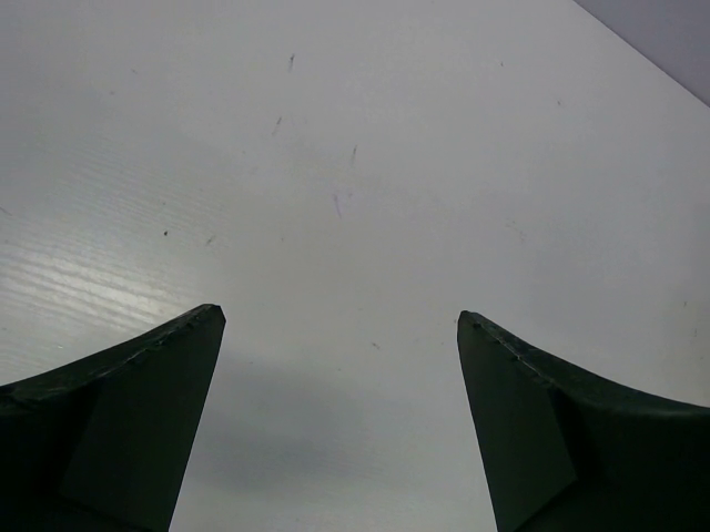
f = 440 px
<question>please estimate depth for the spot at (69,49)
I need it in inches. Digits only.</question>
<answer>10.8</answer>
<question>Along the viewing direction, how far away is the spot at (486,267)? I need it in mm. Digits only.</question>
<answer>387</answer>
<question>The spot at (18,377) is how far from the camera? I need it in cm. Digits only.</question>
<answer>24.0</answer>
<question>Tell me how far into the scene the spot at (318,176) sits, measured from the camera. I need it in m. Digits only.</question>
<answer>0.334</answer>
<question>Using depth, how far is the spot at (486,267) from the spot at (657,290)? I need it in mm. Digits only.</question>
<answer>242</answer>
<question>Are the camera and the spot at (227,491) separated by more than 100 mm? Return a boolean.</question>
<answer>true</answer>
